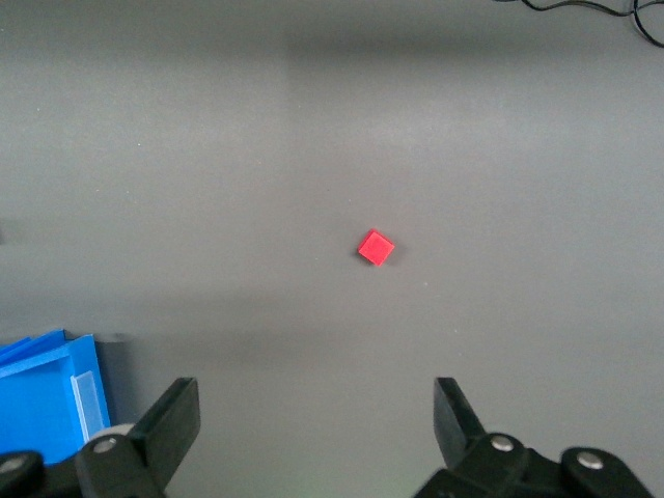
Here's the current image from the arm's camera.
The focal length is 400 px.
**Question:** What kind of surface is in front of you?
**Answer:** A plain, smooth grey surface

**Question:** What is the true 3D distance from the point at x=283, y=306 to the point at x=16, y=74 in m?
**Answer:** roughly 0.496 meters

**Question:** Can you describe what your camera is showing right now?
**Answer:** A small red cube sits near the middle of a plain grey surface, with a blue container at the lower left, a black cable at the top right and two black gripper fingers along the bottom edge.

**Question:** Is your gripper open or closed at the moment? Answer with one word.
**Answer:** Open

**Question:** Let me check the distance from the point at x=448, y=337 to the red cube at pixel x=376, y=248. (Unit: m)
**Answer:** Somewhere around 0.180 meters.

